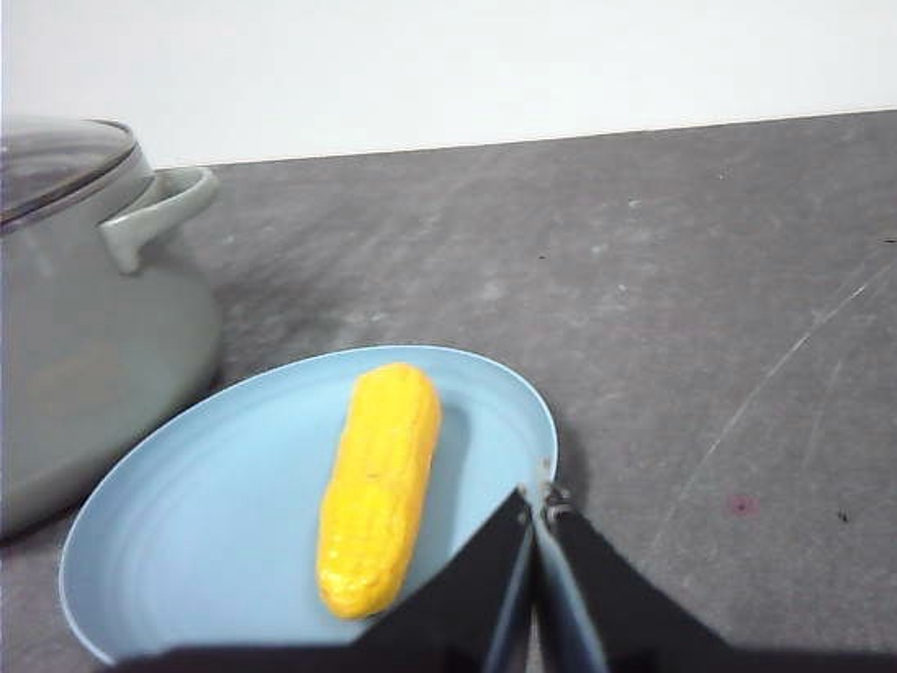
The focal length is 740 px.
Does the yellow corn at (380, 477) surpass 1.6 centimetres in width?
yep
